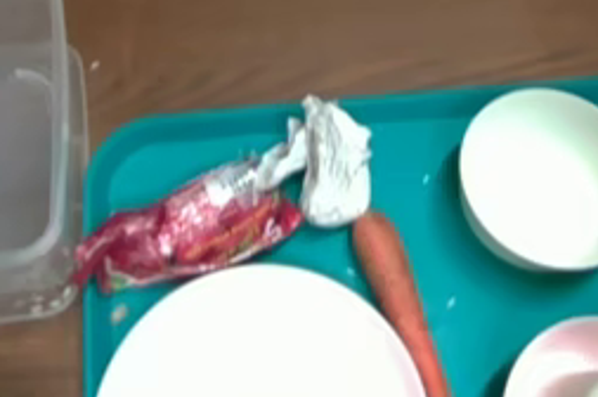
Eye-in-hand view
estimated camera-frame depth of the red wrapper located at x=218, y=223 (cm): 47.3
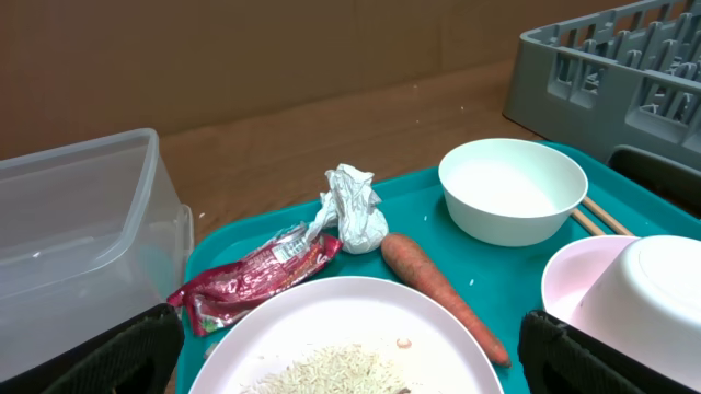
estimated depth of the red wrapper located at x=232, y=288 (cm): 27.2
